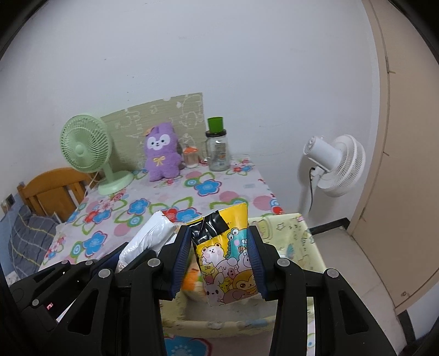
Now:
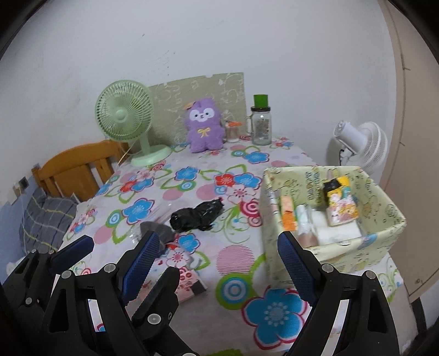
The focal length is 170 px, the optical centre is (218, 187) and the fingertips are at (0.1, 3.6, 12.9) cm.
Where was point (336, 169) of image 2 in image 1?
[264, 220]
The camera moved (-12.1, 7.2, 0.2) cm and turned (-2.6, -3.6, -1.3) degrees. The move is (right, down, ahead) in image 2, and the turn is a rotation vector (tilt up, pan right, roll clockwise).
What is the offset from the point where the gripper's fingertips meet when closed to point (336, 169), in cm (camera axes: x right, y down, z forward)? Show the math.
In image 1: (264, 220)
Lens distortion: too large to triangulate
Estimated depth ≈ 23.6 cm
Right of the camera ≈ 20.2 cm
Down from the camera ≈ -3.2 cm
Offset = (right, down, depth) - fingertips = (20.2, -3.2, 23.6) - (0.1, 3.6, 12.9) = (20.1, -6.8, 10.7) cm
Would closing now pinch that exact spot? no
